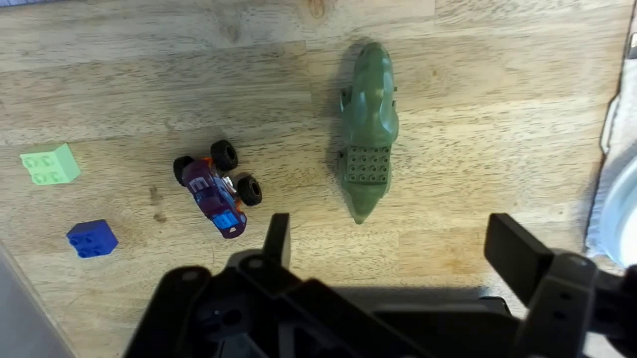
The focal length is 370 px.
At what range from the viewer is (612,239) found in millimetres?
321

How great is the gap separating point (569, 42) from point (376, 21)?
0.481 ft

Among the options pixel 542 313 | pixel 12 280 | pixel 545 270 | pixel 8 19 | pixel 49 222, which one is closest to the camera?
pixel 542 313

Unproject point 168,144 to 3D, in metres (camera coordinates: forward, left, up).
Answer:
(0.333, 0.139, 0.034)

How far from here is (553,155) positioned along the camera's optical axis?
32.4cm

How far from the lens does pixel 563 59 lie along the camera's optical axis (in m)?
0.28

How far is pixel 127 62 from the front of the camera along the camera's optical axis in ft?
0.97

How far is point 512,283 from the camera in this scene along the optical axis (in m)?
0.14

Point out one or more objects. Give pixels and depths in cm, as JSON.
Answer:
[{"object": "dinosaur toy", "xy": [371, 114], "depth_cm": 25.4}]

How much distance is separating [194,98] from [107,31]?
0.08 meters

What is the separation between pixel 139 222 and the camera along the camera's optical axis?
0.38m

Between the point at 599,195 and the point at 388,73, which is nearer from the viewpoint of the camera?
the point at 388,73

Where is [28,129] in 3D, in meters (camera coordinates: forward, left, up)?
(0.331, 0.265, 0.047)

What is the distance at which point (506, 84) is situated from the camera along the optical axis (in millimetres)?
294

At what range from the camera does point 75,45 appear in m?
0.29

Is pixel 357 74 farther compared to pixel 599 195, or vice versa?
pixel 599 195

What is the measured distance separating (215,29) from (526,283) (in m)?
0.27

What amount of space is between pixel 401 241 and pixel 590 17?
0.794ft
